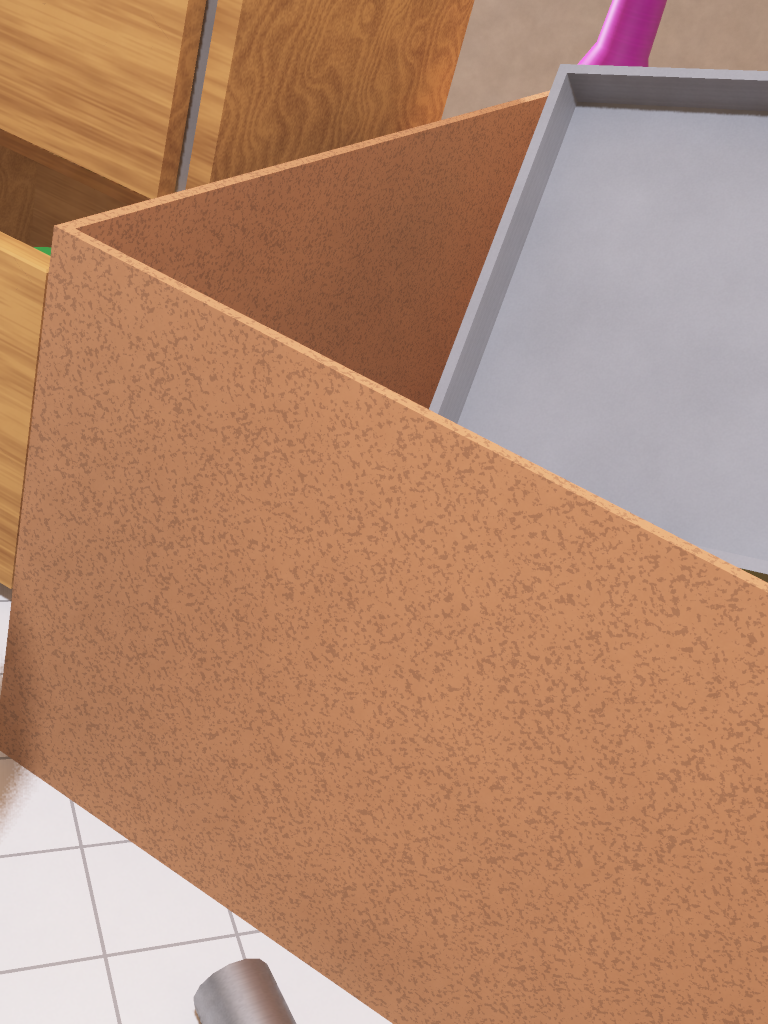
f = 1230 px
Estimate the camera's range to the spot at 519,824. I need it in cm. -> 36.5 cm.
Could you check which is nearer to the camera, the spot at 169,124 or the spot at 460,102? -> The spot at 169,124.
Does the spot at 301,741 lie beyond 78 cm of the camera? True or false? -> False.
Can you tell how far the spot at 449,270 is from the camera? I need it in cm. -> 65.6 cm.
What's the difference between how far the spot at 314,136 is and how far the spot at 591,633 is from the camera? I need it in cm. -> 23.7 cm.
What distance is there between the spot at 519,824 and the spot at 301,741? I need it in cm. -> 7.6 cm.
